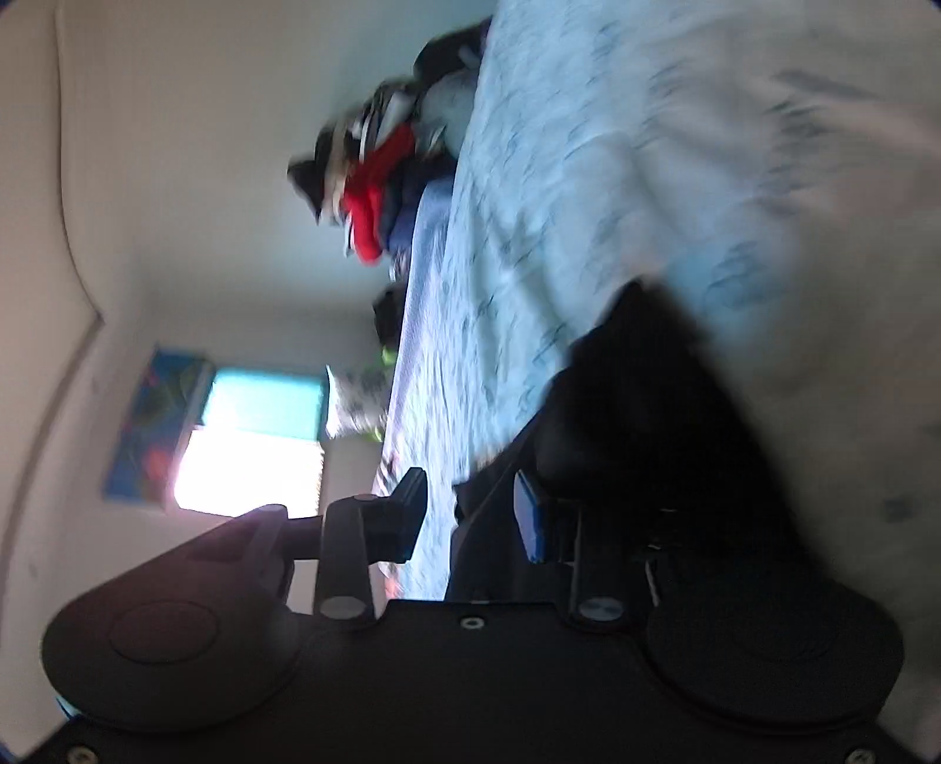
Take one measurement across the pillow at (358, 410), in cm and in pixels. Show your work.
Real span ≈ 37.5 cm
Edge pixels: (358, 434), (360, 372)
Apparent span = √((360 - 358)² + (434 - 372)²) = 62 px
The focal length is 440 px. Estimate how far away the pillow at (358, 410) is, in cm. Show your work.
Distance = focal length × real span / apparent span = 440 × 37.5 / 62 = 266.1 cm
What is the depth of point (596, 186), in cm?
15.8
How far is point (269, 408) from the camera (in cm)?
272.9
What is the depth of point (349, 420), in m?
2.555
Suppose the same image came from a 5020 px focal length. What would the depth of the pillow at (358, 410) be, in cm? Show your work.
Distance = focal length × real span / apparent span = 5020 × 37.5 / 62 = 3036.3 cm
